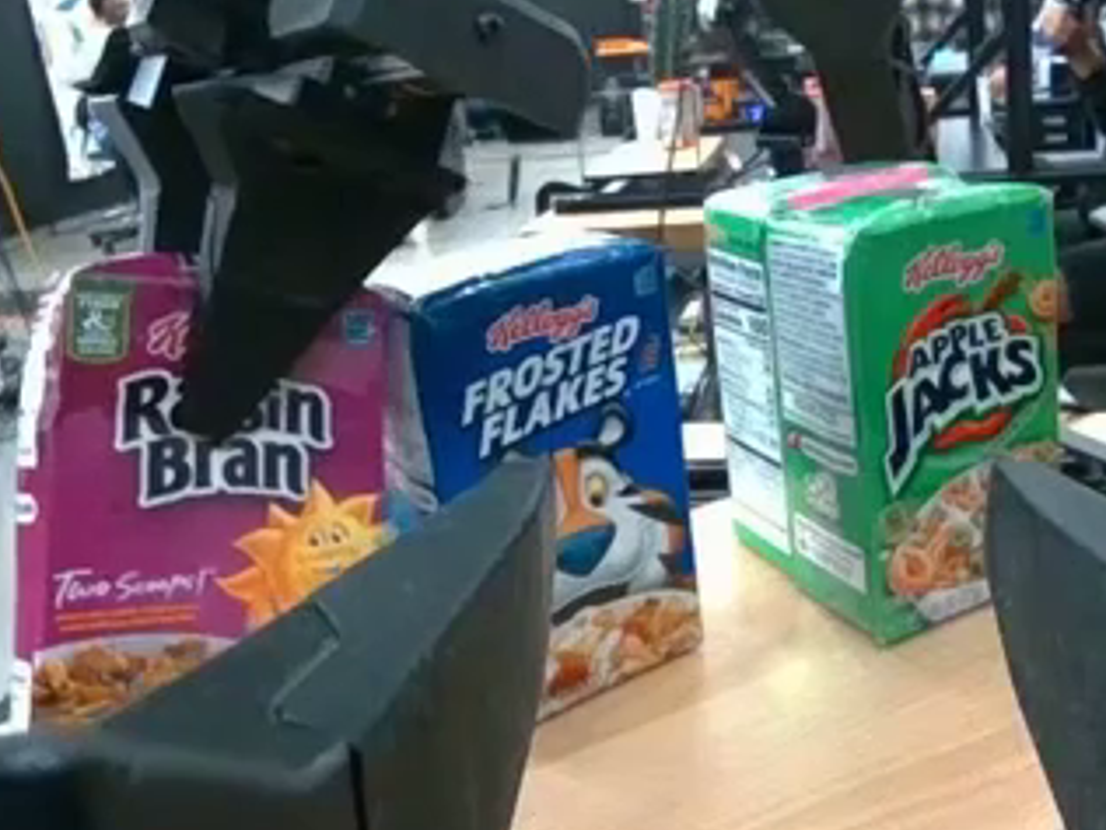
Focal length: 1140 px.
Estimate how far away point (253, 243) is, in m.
0.245
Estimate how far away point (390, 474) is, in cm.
29.6
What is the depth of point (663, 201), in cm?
188.3
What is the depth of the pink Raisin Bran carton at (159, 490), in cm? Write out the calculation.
True size ~ 7.6 cm
Edge pixels: (18, 489), (375, 494)
Size in pixels = sqrt((375 - 18)**2 + (494 - 489)**2) = 357 px
Distance from the camera = focal length * true size / size in pixels = 1140 * 7.6 / 357 = 24.3 cm
